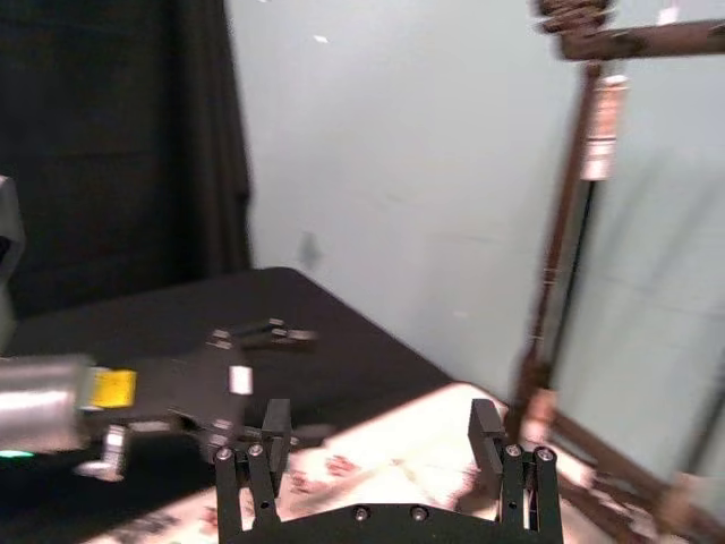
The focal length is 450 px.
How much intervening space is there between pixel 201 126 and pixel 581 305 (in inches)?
28.10

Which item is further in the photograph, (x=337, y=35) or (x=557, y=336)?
(x=337, y=35)

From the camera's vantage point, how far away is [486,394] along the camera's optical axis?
0.47m

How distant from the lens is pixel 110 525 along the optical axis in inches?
12.93

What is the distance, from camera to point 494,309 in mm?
451

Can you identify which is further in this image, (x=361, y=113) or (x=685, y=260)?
(x=361, y=113)

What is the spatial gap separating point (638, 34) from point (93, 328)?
649mm

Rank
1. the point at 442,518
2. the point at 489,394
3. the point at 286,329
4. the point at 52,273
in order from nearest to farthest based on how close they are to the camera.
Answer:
1. the point at 442,518
2. the point at 286,329
3. the point at 489,394
4. the point at 52,273

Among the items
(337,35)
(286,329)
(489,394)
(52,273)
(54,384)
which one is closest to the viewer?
(54,384)

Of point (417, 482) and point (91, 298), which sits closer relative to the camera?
point (417, 482)

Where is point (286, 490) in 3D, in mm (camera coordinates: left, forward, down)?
(61, 366, 180)

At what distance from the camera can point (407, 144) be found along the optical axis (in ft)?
1.67

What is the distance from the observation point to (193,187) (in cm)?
86.1

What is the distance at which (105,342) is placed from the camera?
1.834 feet

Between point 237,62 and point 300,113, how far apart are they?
24.5 centimetres

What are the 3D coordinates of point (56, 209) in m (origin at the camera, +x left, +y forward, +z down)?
(0.529, 0.770, -0.110)

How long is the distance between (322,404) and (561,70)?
37.6 cm

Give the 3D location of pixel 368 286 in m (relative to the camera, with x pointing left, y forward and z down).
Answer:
(-0.012, 0.619, 0.019)

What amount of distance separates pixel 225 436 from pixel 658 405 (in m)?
0.32

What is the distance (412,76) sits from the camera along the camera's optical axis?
484 millimetres

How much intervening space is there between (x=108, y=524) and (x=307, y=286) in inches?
17.57

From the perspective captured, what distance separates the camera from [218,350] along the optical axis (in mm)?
302

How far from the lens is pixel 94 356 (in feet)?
1.75
